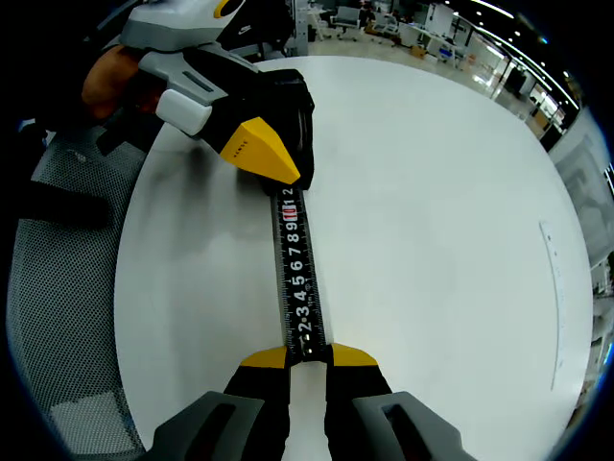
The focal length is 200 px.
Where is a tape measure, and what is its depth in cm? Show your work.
Position in the image: (299, 297)
Edge pixels: (278, 277), (314, 272)
Span in the image = √((314 - 278)² + (277 - 272)²) = 36 px
Actual span ≈ 2.2 cm
Distance = focal length · actual span / span in the image = 200 · 2.2 / 36 = 12.2 cm
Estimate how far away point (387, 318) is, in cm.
13.4
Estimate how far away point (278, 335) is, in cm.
13.0
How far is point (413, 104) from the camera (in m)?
0.224
